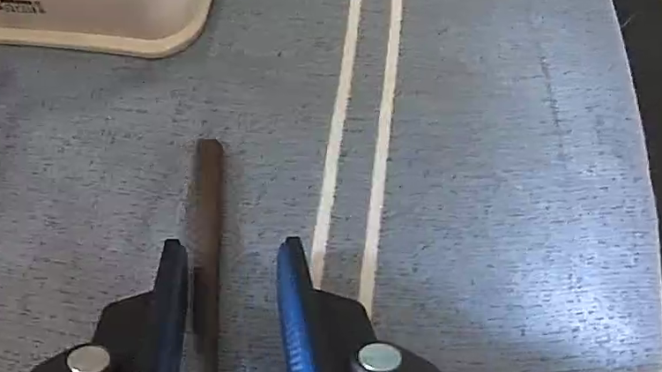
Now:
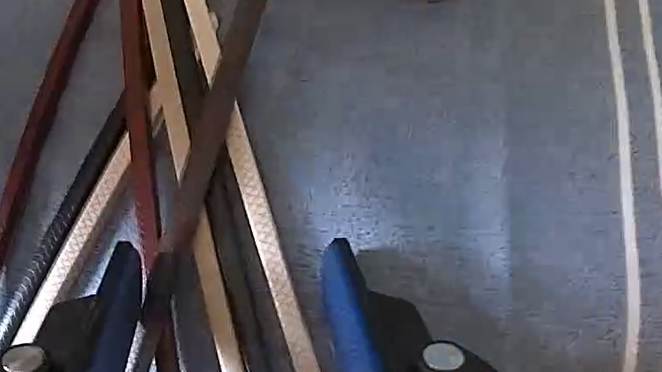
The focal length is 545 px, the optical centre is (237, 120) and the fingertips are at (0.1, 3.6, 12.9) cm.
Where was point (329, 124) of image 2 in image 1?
[28, 180]
